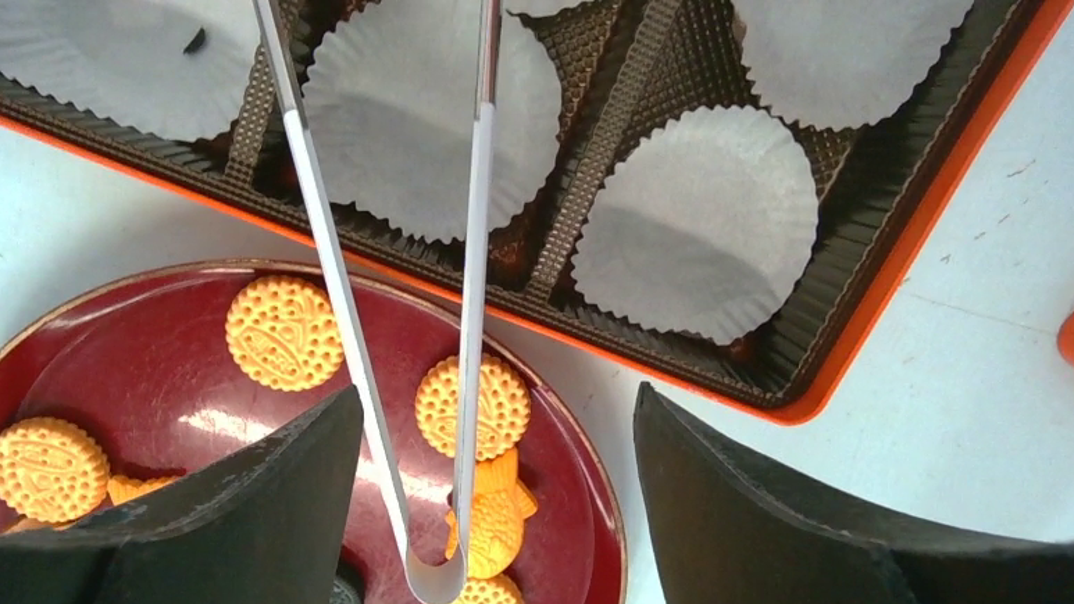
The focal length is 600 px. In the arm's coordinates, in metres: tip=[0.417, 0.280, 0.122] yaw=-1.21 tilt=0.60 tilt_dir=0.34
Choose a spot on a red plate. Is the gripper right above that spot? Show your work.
Red plate: pixel (118, 367)
Going straight down, the gripper lands at: (494, 306)
Gap right in the picture ≈ -0.156 m
Gap up in the picture ≈ -0.026 m
Picture right, in the arm's axes = (cos(yaw), sin(yaw)) = (cos(-1.21), sin(-1.21)) = (0.353, -0.936)
Picture up, in the arm's axes = (-sin(yaw), cos(yaw)) = (0.936, 0.353)
Move = gap right × picture right + gap up × picture up = -0.156 × (0.353, -0.936) + (-0.026) × (0.936, 0.353) = (-0.079, 0.137) m
New position = tip + move = (0.417, 0.280) + (-0.079, 0.137) = (0.338, 0.417) m
Distance to move = √((-0.079)² + 0.137²) = 0.158 m
Lined up (within 0.02 m)? 0.158 ≥ 0.02, so no
